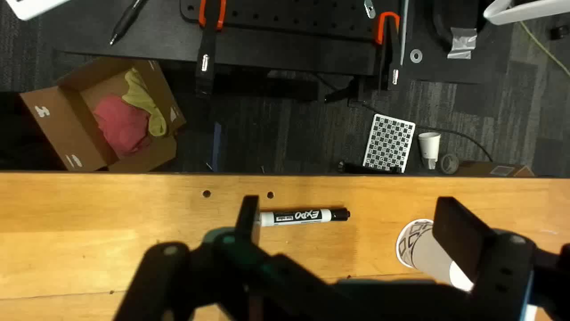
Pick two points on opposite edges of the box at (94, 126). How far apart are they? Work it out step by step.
Actual size ~ 39.3 cm
Edges: (53, 146), (171, 92)
Apparent size = sqrt((171 - 53)**2 + (146 - 92)**2) = 130 px
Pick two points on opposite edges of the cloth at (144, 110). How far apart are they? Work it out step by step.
Actual size ~ 24.7 cm
Edges: (125, 76), (159, 136)
Apparent size = sqrt((159 - 125)**2 + (136 - 76)**2) = 69 px
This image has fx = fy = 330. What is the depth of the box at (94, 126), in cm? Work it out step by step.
Depth = focal length * actual size / apparent size = 330 * 39.3 / 130 = 99.8 cm
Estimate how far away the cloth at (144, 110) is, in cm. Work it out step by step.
Depth = focal length * actual size / apparent size = 330 * 24.7 / 69 = 118.1 cm
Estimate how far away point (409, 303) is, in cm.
8.7
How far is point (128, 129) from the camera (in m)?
1.182
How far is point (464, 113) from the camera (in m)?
1.587
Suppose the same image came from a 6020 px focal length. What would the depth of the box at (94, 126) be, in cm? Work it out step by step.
Depth = focal length * actual size / apparent size = 6020 * 39.3 / 130 = 1819.9 cm
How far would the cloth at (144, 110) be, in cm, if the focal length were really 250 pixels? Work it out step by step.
Depth = focal length * actual size / apparent size = 250 * 24.7 / 69 = 89.5 cm
